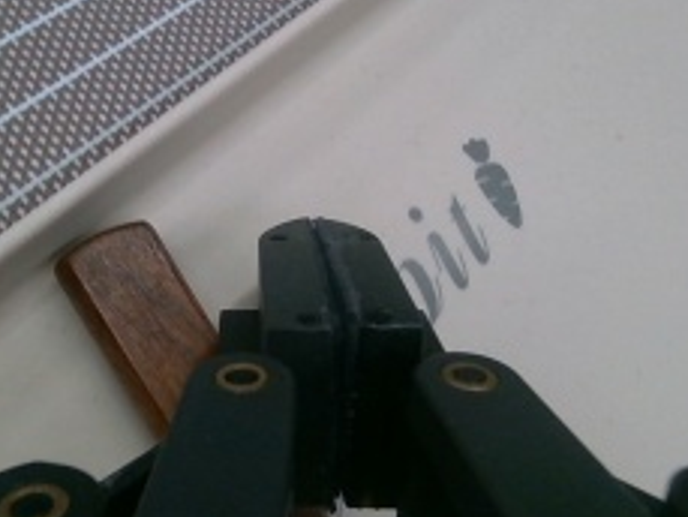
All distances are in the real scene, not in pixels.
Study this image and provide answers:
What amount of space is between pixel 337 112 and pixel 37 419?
7.9cm

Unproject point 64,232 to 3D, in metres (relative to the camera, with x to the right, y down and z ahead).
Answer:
(-0.043, -0.004, 0.095)

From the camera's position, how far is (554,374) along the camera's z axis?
0.130m

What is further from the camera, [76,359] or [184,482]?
[76,359]

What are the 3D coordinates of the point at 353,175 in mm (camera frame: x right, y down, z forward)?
(1, -16, 127)

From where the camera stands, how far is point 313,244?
0.311 ft

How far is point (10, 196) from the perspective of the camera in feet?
0.338

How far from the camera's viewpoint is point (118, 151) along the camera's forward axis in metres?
0.096

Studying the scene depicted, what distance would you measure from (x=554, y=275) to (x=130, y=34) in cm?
9.7

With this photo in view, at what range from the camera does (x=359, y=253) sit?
9.2 centimetres

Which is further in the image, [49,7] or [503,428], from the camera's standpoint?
[49,7]

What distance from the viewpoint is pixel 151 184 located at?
10.7 cm

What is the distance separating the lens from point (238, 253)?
0.368ft

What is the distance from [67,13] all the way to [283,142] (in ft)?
0.159

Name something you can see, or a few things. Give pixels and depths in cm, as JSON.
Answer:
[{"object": "knife handle", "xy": [139, 311], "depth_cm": 9.3}]

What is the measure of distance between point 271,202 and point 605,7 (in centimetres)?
11.0

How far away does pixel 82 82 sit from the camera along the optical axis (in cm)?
11.5

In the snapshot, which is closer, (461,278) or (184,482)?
(184,482)
